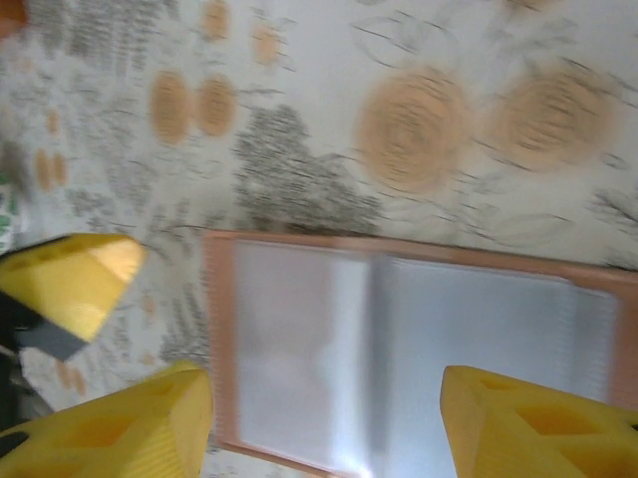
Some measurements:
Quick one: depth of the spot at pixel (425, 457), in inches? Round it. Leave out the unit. 6
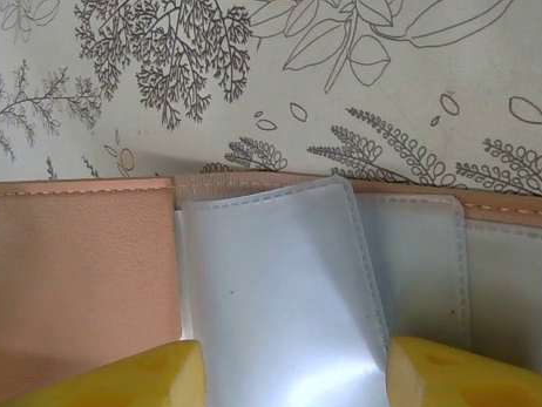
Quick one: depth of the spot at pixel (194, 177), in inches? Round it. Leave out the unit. 5
